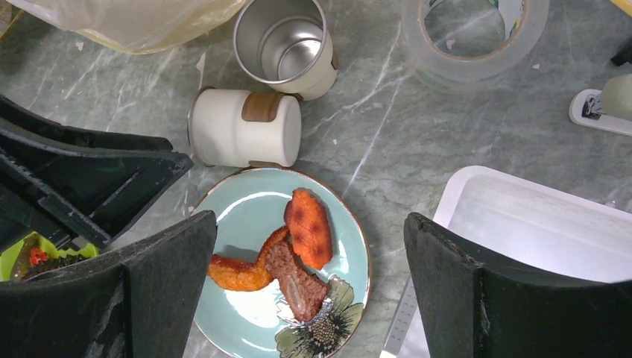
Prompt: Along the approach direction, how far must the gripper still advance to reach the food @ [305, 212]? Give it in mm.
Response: 87mm

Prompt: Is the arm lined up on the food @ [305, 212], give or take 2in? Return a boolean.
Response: false

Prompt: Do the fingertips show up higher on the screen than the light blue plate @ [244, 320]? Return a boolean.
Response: true

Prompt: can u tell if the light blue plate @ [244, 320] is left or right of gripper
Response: left

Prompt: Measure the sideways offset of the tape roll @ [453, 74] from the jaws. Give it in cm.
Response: 11.1cm right

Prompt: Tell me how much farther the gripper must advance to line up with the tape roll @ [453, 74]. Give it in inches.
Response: 5.9in

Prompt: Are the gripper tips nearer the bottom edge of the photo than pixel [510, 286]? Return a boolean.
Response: false

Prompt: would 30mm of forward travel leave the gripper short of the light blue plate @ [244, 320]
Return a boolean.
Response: false

